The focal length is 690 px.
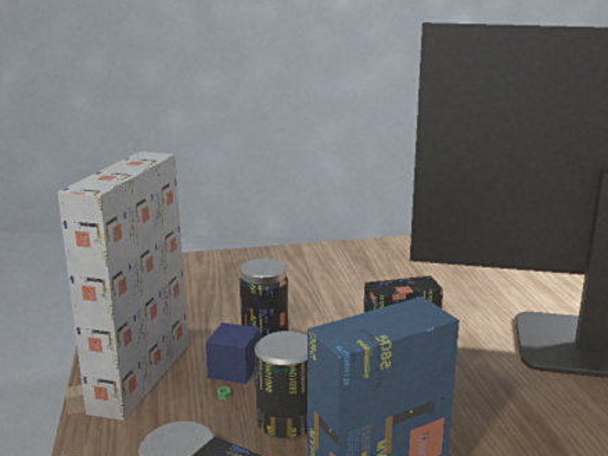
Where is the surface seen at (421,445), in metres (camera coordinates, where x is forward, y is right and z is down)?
(0.706, 0.121, 0.223)

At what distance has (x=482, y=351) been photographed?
39.99 inches

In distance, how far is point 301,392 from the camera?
31.90 inches

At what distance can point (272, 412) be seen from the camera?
81.8 cm

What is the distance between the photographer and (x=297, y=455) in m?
0.805

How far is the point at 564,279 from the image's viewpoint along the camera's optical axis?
1.250 m

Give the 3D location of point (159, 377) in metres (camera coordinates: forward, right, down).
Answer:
(0.958, -0.197, 0.205)

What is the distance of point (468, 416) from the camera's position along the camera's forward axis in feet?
2.850

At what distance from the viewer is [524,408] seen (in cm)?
88.3

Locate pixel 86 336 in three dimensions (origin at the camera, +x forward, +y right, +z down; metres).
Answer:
(0.840, -0.260, 0.129)

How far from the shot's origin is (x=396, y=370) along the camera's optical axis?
0.654 metres

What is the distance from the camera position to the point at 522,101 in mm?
918
